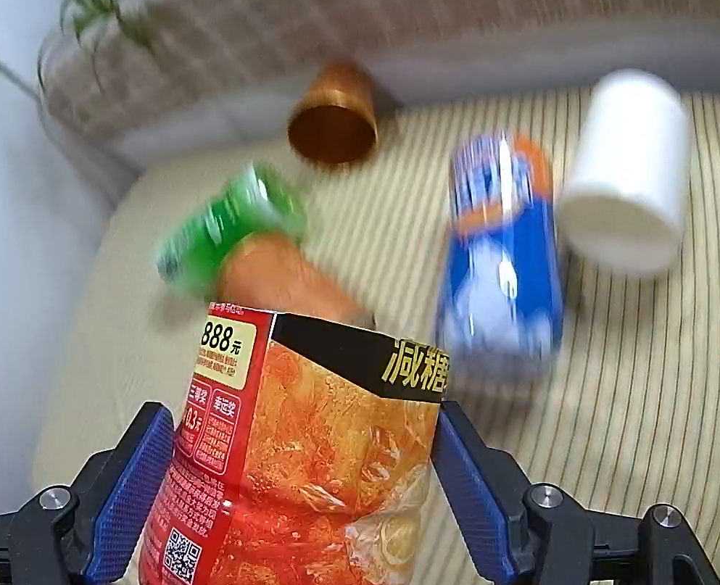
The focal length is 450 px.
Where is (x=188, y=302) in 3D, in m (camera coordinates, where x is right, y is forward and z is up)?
(-0.151, 0.374, -0.009)

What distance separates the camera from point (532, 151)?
227 millimetres

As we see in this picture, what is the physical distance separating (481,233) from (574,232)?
0.184 feet

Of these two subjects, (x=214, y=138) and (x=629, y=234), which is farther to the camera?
(x=214, y=138)

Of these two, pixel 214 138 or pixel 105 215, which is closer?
pixel 214 138

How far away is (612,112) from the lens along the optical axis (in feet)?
0.64

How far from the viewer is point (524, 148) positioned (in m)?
0.23

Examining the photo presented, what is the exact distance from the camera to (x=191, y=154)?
50.4 centimetres

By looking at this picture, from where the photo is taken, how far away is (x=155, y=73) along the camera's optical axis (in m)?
0.39

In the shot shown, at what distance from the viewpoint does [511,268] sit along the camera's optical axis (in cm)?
19.5

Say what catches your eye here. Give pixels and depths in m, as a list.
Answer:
- green cup (230, 222): 0.311 m
- red cup (301, 483): 0.089 m

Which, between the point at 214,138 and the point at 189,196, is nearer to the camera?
the point at 189,196

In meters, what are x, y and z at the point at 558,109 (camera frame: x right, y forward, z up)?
(0.154, 0.294, 0.136)

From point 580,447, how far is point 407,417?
149mm

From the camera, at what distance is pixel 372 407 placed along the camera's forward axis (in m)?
0.10

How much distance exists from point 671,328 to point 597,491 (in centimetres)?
9.4

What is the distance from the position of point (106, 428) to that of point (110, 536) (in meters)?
0.35

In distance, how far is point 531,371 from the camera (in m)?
0.20
